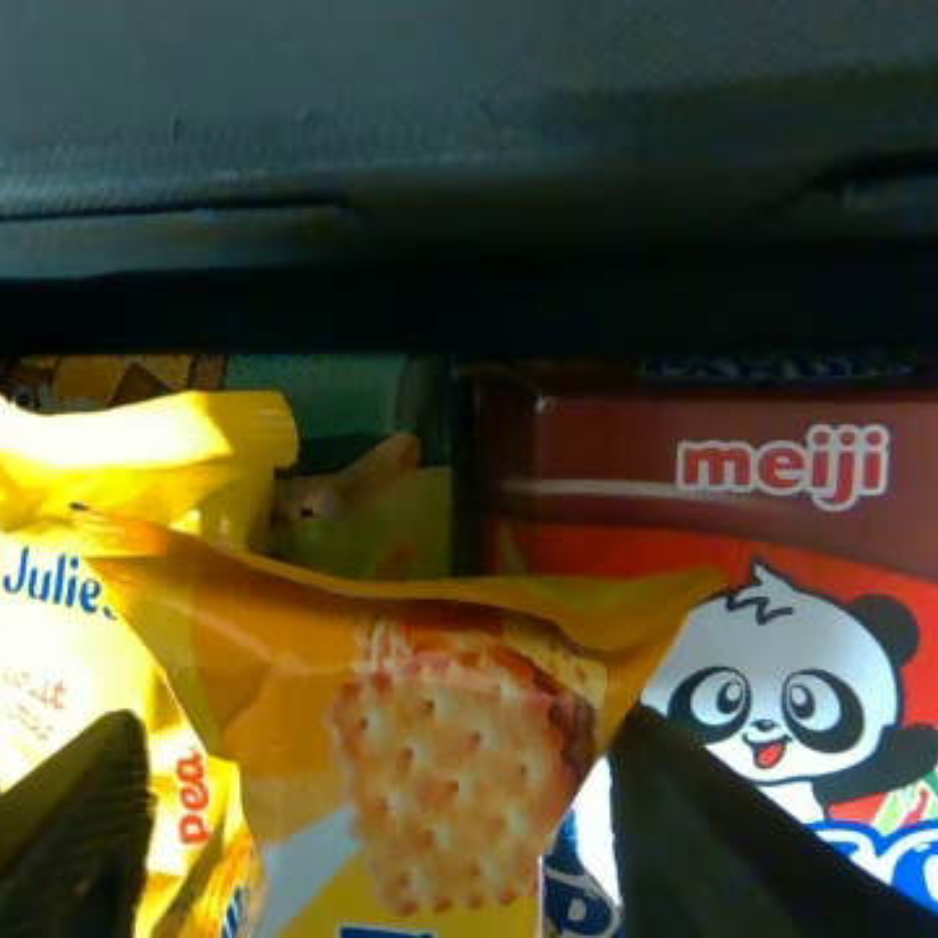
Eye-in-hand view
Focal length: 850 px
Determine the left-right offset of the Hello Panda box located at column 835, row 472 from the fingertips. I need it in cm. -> 5.4 centimeters to the right or so.
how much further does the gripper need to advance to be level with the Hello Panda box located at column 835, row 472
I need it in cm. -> About 1.7 centimeters along the axis.
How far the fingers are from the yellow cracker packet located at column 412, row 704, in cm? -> Close to 2.0 centimeters.
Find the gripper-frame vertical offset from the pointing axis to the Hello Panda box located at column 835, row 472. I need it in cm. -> Go 3.0 centimeters up.
